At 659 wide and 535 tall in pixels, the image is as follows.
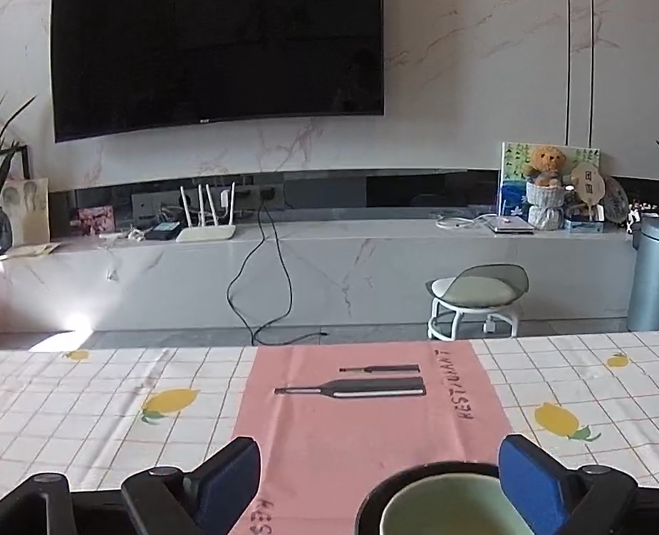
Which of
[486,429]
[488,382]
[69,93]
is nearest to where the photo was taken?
[486,429]

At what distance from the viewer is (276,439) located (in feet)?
1.591

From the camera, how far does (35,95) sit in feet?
5.601

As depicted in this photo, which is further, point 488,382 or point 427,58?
point 427,58

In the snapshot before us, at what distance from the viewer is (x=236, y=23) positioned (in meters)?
1.564

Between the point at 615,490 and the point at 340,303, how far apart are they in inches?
62.73

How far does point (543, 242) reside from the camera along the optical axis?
5.269 ft

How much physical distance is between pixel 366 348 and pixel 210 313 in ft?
3.650

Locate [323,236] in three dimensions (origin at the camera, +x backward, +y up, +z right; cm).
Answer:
(-163.9, 9.4, -2.0)

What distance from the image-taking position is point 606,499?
0.253ft

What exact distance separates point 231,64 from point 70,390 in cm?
129.7

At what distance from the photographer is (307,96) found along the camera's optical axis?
64.27 inches

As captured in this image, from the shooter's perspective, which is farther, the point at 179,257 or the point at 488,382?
the point at 179,257

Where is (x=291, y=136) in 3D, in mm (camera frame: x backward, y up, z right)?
(-1773, 446, -134)

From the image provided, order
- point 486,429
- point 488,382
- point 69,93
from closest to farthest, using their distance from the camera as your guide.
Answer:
point 486,429, point 488,382, point 69,93

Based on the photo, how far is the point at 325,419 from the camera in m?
0.513

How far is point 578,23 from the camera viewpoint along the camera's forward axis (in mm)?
1620

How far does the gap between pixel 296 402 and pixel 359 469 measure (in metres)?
0.131

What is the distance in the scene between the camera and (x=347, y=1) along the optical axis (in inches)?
60.34

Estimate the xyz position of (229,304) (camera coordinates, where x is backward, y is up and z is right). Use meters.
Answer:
(-1.679, -0.115, -0.319)

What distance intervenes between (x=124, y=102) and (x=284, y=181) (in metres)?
0.626

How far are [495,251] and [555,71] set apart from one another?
71.0 cm

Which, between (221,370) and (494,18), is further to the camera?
(494,18)
